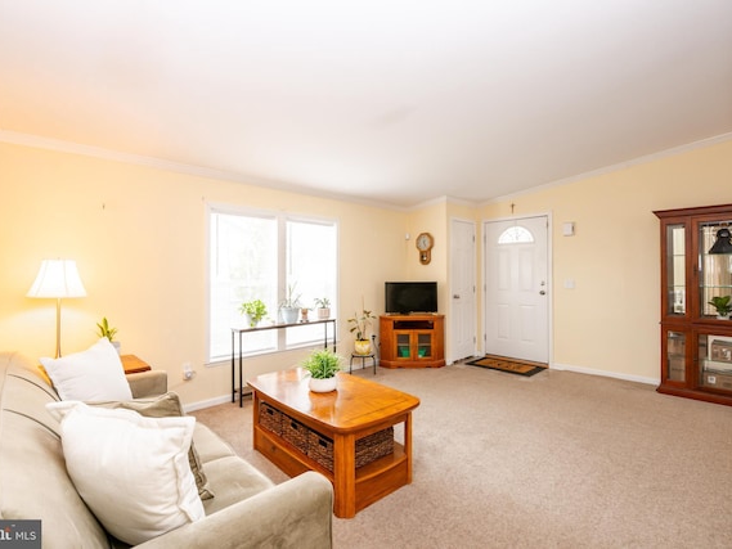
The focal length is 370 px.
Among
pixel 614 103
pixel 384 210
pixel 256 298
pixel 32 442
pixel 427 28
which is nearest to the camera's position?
pixel 32 442

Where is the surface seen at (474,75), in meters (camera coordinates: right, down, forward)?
(0.69, -1.27, 2.36)

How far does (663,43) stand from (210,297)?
396cm

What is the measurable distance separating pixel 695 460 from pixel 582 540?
1389 mm

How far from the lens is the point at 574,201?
4.82 meters

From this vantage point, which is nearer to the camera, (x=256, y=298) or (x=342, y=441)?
(x=342, y=441)

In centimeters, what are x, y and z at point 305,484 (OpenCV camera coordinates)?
(-20, 69, 121)

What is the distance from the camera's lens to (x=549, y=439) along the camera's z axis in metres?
2.85

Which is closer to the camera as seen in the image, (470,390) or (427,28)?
(427,28)

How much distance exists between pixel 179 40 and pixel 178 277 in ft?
7.06

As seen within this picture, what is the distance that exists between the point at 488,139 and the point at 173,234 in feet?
9.98

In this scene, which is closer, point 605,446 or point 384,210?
point 605,446

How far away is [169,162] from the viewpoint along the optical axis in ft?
11.1

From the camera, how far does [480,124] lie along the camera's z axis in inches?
121

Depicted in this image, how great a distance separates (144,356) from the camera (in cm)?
326

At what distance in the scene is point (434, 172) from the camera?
13.8 feet

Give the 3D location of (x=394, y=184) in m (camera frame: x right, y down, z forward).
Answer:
(0.34, -1.09, 4.49)

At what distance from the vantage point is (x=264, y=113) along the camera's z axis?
8.73ft

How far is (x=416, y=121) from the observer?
9.63 ft

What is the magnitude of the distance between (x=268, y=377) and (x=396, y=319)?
2522 mm

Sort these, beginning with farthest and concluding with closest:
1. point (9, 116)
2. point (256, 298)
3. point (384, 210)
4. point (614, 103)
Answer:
point (384, 210) → point (256, 298) → point (614, 103) → point (9, 116)

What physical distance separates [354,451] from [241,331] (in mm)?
2039

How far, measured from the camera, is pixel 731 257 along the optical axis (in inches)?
142
